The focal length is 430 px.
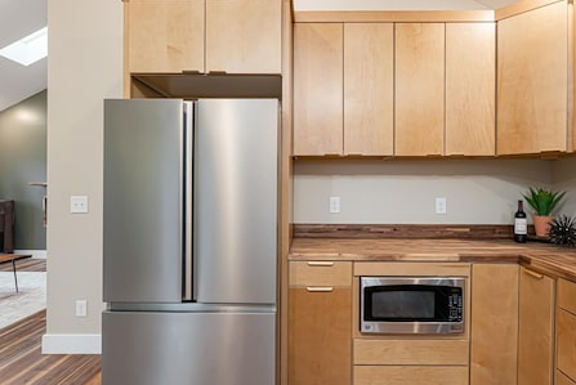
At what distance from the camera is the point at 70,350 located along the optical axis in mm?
3288

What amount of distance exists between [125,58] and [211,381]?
1.87 meters

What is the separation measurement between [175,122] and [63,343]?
6.98 feet

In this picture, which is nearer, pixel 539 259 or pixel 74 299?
pixel 539 259

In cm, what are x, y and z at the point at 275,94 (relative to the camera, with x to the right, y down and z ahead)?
(-8, -67, 302)

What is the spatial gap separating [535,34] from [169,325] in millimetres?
2686

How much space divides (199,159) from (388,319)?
140cm

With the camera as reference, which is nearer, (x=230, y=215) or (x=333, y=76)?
(x=230, y=215)

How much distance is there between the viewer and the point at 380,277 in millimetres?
2462

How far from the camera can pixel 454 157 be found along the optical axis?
294 cm

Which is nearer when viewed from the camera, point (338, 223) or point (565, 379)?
point (565, 379)

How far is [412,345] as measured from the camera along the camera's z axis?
2.46 meters

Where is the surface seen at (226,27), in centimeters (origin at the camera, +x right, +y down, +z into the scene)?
(-35, -94, 255)

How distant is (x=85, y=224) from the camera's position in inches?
129

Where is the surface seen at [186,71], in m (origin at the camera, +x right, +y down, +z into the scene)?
(-0.58, -0.70, 2.57)

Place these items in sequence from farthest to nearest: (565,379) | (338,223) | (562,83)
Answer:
(338,223)
(562,83)
(565,379)

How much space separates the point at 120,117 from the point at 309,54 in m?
1.27

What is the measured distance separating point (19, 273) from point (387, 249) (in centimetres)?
621

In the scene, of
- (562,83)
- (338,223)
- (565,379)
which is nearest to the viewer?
(565,379)

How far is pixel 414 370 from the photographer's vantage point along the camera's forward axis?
2457 mm

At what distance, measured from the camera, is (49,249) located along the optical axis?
10.8 ft

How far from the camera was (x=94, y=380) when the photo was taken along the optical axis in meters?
2.86

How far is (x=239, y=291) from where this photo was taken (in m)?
2.23
